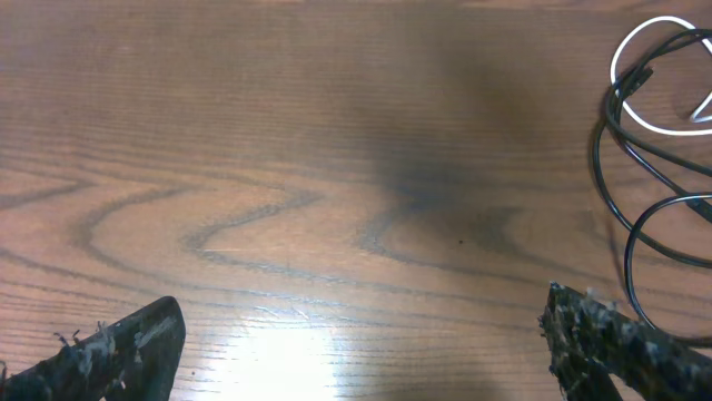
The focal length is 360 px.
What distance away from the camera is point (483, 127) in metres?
0.300

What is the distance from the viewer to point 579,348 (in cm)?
7.3

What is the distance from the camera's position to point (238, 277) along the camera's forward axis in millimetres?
284

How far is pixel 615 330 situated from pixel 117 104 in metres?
0.372

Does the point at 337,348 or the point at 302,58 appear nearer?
the point at 337,348

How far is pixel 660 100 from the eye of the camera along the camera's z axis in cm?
29.9

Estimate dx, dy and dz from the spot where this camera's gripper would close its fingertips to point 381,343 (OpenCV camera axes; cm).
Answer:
(2.2, 7.4, 17.7)

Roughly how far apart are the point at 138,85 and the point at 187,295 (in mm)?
190

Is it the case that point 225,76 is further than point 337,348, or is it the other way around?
point 225,76

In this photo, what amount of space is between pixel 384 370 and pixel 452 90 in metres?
0.231

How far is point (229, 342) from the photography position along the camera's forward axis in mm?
275

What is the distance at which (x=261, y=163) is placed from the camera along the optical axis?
0.300 m

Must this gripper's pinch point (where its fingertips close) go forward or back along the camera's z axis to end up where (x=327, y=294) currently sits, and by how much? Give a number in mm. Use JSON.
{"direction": "forward", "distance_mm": 185}

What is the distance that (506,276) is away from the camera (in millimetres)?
278

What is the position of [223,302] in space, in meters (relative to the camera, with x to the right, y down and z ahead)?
(-0.101, 0.081, 0.281)

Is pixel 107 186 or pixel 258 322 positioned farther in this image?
pixel 107 186

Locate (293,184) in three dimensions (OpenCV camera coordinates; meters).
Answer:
(-0.049, -0.012, 0.296)

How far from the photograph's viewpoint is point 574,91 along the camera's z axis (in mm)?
303

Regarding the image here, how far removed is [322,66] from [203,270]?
7.77 inches

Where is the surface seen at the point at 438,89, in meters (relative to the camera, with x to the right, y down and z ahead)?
(0.073, -0.093, 0.308)

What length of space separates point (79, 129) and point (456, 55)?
334mm

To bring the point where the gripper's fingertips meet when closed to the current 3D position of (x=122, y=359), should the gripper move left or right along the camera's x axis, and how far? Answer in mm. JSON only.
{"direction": "left", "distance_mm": 47}

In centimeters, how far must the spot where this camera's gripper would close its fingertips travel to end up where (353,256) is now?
19.0

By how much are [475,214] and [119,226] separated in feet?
0.949

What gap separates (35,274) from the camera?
28.9cm
